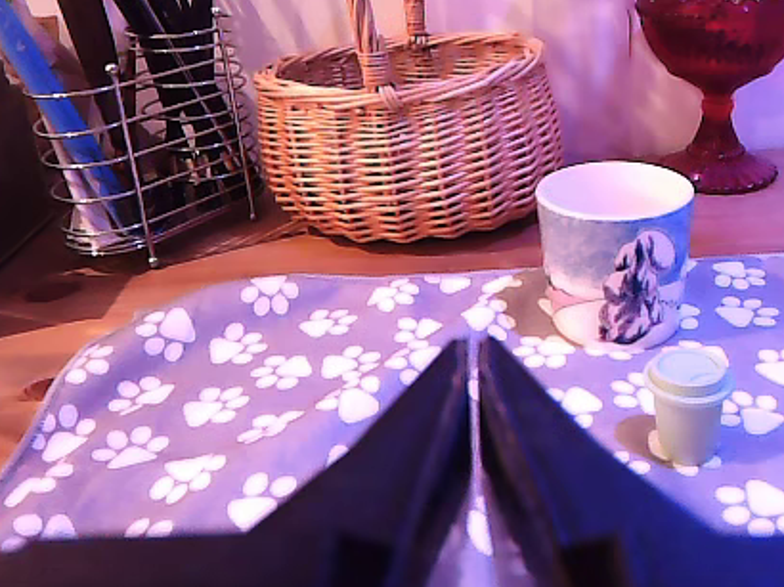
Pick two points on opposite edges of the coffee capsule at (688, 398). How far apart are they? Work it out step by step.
Physical size: about 4.8 cm
Edges: (688, 348), (688, 465)
Size in pixels = 465 - 348 = 117 px
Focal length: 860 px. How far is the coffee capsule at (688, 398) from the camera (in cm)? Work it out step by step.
Distance from the camera = focal length * physical size / size in pixels = 860 * 4.8 / 117 = 35.3 cm
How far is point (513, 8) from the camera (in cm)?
70.6
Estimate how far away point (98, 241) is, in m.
0.615
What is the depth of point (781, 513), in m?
0.334
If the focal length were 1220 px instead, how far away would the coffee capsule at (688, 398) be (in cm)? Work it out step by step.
Distance from the camera = focal length * physical size / size in pixels = 1220 * 4.8 / 117 = 50.1 cm
